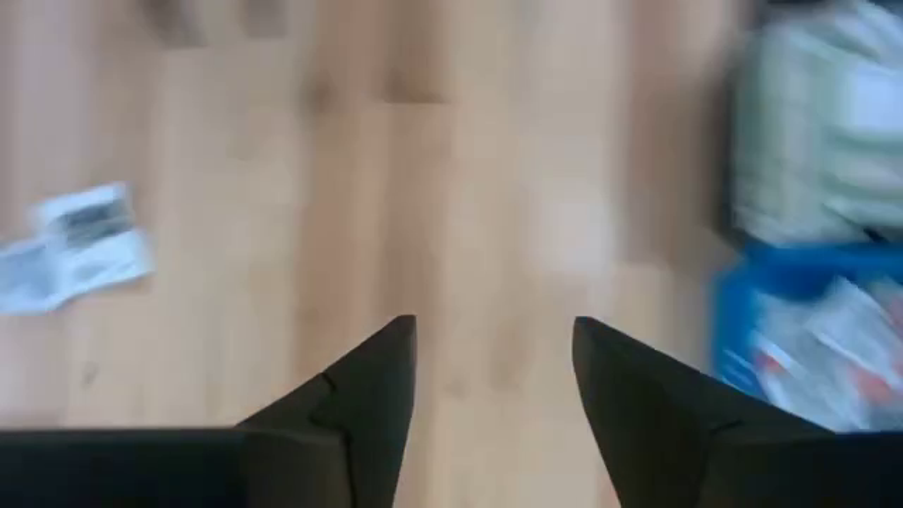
To line up with the blue bin at (857,260), the gripper must shift right.
For the fingertips to be even with the blue bin at (857,260), the arm must advance seven centimetres.
